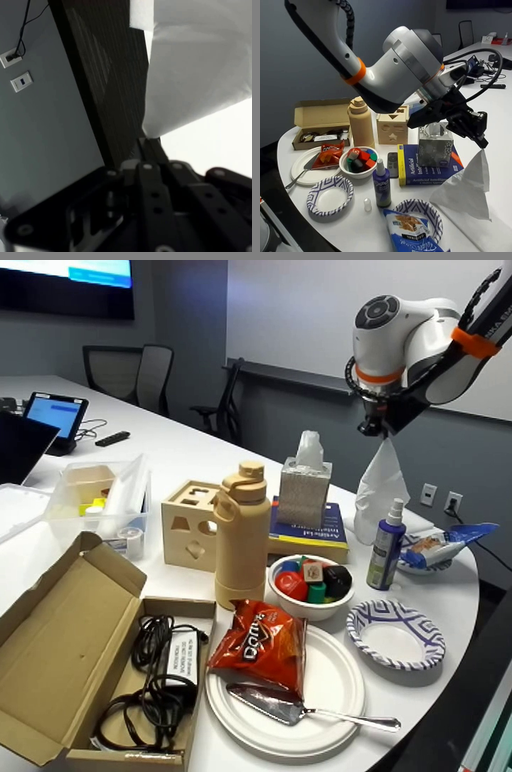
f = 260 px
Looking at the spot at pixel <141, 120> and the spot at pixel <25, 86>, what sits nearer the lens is the spot at pixel <25, 86>.
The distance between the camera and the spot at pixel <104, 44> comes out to 1.47 meters.
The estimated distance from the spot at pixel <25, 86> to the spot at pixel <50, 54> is 0.26 meters.
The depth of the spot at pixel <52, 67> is 1.50 meters.
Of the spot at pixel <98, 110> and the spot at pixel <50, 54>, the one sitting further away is the spot at pixel <98, 110>.
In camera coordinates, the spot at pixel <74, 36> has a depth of 1.58 meters.
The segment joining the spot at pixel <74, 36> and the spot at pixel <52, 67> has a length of 0.25 meters.
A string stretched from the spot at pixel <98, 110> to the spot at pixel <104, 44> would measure 0.51 meters.
